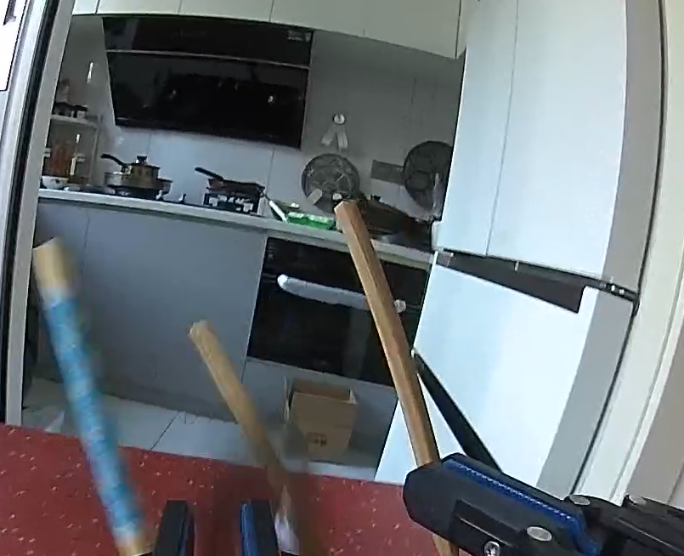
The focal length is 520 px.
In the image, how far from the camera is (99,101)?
2.208 metres

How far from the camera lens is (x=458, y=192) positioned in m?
1.270

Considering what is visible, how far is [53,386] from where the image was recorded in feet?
5.842

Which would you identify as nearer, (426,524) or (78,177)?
(426,524)

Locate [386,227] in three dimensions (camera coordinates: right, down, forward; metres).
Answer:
(0.169, -0.191, 1.976)

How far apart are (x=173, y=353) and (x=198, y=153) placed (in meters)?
0.948

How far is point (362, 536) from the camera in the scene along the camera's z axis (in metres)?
0.393

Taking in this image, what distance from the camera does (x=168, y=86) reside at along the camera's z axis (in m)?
2.172

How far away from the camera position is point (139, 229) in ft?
5.932

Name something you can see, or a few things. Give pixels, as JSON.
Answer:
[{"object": "plain chopstick", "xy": [240, 394]}, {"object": "blue-patterned chopstick", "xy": [87, 394]}]

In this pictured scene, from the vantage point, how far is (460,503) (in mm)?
131

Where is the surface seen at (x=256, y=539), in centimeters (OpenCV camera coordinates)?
(-1.6, 5.1, 9.3)

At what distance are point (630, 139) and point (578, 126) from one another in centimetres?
13.2

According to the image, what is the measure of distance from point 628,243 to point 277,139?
1923 mm

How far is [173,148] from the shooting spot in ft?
7.419

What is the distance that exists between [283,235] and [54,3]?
143.0 centimetres

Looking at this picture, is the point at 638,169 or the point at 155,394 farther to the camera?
the point at 155,394

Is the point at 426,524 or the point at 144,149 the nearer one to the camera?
the point at 426,524
